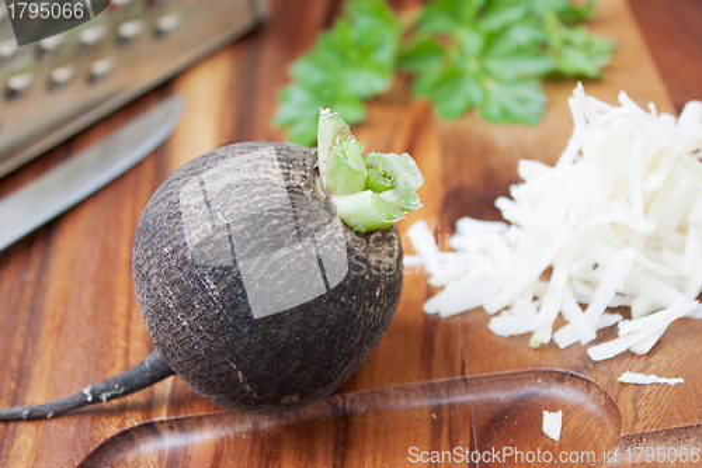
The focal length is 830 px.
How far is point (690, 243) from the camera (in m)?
0.275
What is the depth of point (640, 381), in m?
0.258
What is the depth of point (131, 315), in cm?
29.8
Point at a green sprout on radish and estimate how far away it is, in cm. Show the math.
Pixel: (364, 179)
Edge pixels: (318, 131), (403, 217)
Size in pixels = √((403 - 318)² + (217 - 131)²) = 121 px
Physical size ≈ 3.5 cm
Distance = focal length · physical size / size in pixels = 830 · 3.5 / 121 = 24.0 cm
